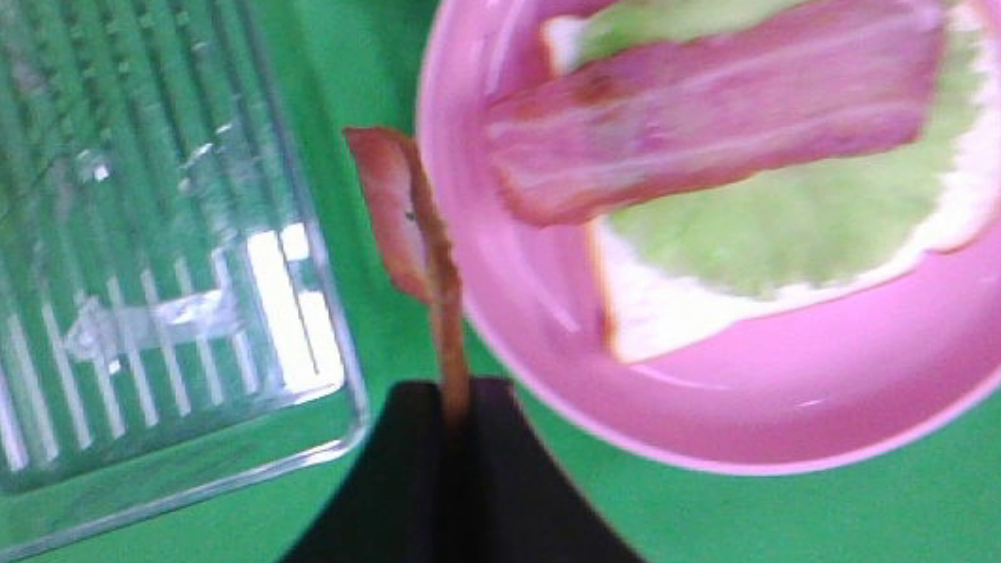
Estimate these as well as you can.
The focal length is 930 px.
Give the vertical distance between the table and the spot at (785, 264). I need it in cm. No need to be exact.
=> 3 centimetres.
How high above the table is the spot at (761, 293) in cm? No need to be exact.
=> 3 centimetres.
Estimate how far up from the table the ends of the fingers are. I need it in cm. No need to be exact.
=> 18 centimetres.
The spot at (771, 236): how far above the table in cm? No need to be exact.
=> 3 centimetres.
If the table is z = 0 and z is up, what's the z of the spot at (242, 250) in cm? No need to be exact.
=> 0 centimetres.
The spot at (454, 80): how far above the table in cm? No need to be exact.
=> 2 centimetres.
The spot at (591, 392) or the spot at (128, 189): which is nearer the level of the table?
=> The spot at (128, 189).
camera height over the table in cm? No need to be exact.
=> 30 centimetres.
